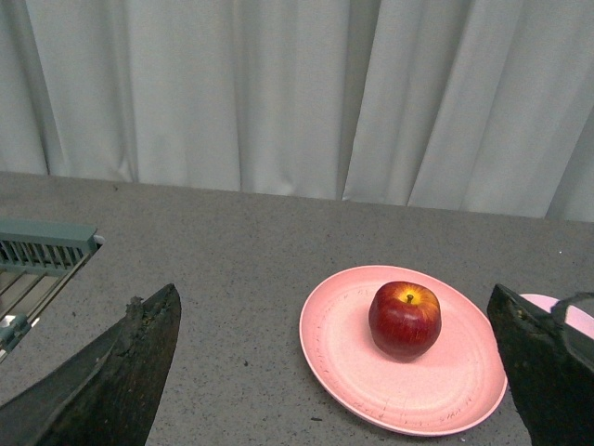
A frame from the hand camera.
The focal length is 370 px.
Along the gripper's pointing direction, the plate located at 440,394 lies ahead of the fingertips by 17 cm.
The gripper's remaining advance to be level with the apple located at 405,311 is 21 cm.
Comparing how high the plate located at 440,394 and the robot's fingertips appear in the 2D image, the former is lower.
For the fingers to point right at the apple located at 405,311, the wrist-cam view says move down.
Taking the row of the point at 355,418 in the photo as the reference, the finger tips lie above it.
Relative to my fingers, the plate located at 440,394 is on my right.
